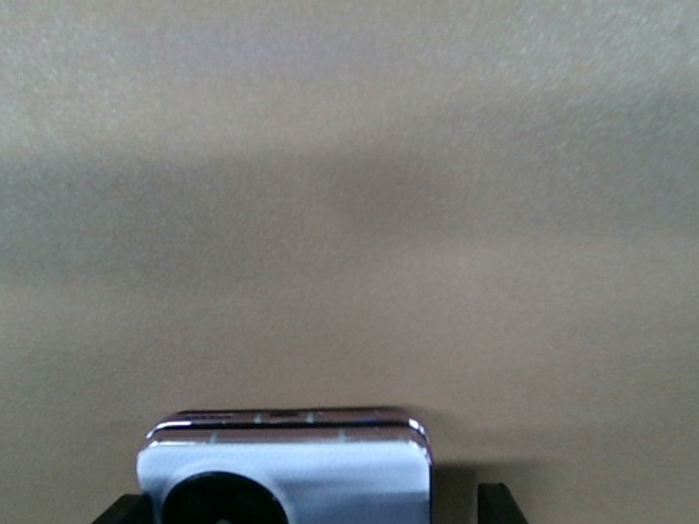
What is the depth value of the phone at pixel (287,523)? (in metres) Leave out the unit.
0.132
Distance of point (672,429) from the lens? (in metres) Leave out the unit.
0.139
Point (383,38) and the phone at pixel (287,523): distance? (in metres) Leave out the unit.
0.115
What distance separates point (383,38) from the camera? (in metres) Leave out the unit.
0.122
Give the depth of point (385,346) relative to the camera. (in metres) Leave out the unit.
0.138
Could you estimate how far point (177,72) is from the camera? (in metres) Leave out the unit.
0.126
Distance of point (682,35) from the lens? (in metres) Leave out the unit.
0.120
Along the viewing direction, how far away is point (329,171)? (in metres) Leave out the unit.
0.129
